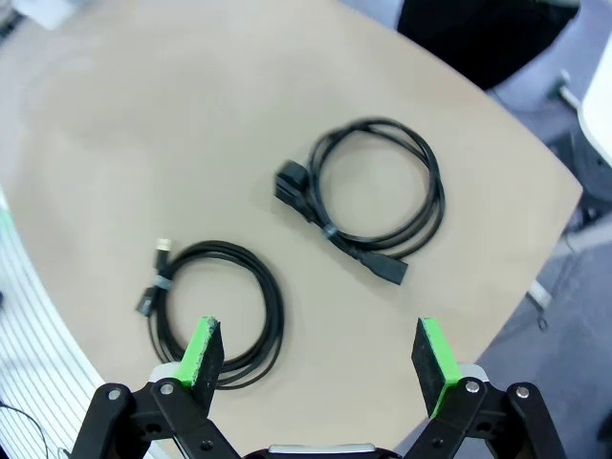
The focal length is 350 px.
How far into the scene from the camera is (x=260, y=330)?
1.153ft

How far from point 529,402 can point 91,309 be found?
449mm

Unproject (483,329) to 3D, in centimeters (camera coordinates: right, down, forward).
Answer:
(19.0, 10.0, 33.2)

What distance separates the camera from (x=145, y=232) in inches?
15.15

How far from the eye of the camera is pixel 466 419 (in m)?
0.08

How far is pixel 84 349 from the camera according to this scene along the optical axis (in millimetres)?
361

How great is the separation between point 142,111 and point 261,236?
0.26 metres

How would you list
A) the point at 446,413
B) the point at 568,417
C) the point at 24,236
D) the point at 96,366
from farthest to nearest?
the point at 568,417 → the point at 24,236 → the point at 96,366 → the point at 446,413

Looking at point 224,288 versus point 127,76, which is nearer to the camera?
point 224,288

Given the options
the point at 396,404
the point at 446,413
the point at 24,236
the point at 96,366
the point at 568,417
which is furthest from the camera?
the point at 568,417

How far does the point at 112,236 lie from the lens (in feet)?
1.27

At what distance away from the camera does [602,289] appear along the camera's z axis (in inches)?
44.29

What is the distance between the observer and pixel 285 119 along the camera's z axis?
1.314ft

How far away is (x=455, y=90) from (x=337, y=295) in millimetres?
299

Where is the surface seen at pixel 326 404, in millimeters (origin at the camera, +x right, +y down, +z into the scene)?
(20, 173, 331)

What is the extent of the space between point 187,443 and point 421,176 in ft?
1.18

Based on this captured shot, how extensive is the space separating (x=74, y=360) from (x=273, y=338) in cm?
44.9

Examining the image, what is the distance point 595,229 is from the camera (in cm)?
64.2

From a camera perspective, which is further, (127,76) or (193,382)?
(127,76)

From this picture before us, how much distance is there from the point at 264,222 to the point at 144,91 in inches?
10.92

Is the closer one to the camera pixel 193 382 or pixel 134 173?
pixel 193 382

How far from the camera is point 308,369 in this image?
1.115 feet

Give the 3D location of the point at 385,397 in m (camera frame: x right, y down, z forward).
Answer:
(0.081, 0.167, 0.328)
